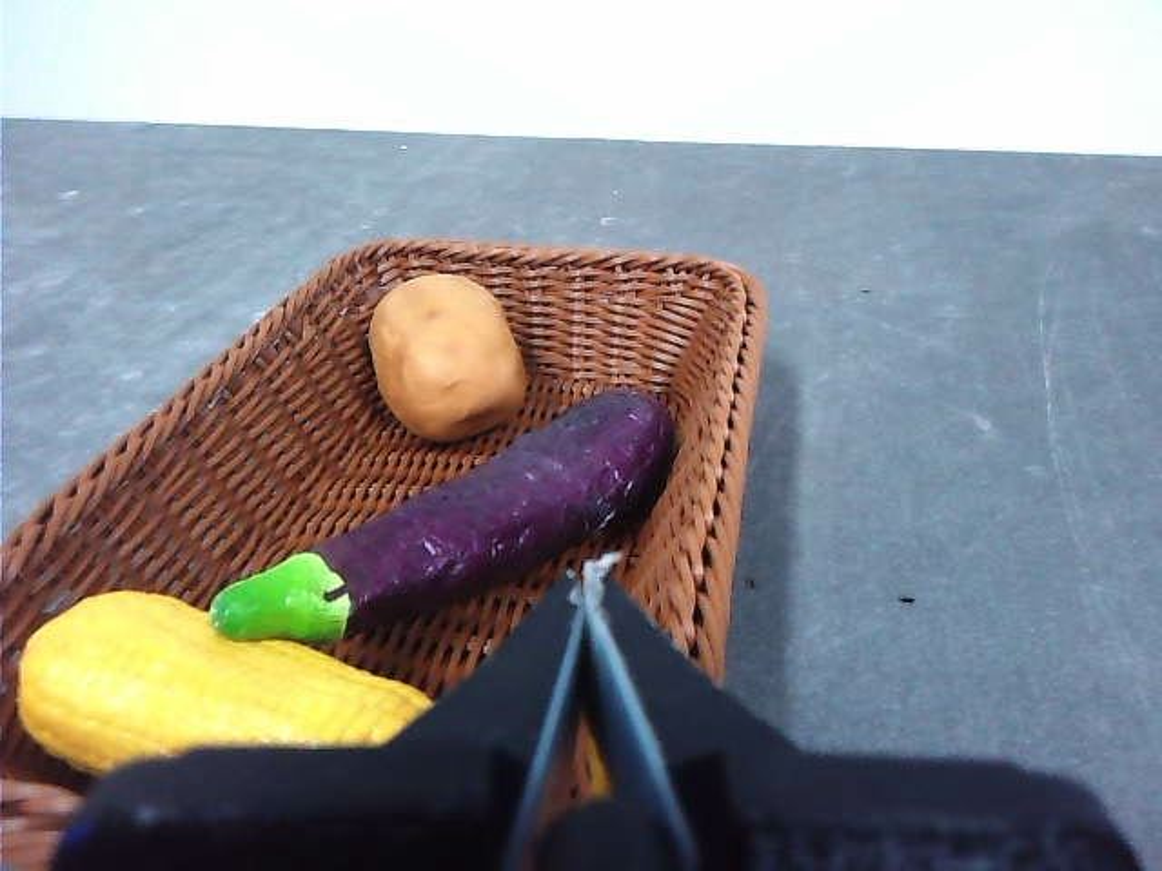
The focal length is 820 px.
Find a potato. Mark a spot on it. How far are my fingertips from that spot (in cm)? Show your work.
Where the fingertips would meet: at (594, 590), depth ≈ 13.4 cm
Potato: at (449, 354), depth ≈ 29.9 cm
Forward = object depth − fingertip depth = 29.9 − 13.4 = 16.5 cm
Right of the fingertips ≈ -5.3 cm
Down from the fingertips ≈ -5.5 cm
Distance = √(forward² + right² + down²) = √(16.5² + (-5.3)² + (-5.5)²) = 18.2 cm
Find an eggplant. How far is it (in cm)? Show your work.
Pixel: (500, 510)
Edge pixels: (426, 490), (477, 591)
Span in pixels = √((477 − 426)² + (591 − 490)²) = 113 px
Actual span ≈ 3.4 cm
Distance = focal length × actual span / span in pixels = 820 × 3.4 / 113 = 24.7 cm
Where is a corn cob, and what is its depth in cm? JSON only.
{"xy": [202, 683], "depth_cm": 19.0}
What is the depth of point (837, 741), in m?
0.240
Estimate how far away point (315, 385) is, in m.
0.329
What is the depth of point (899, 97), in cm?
66.2
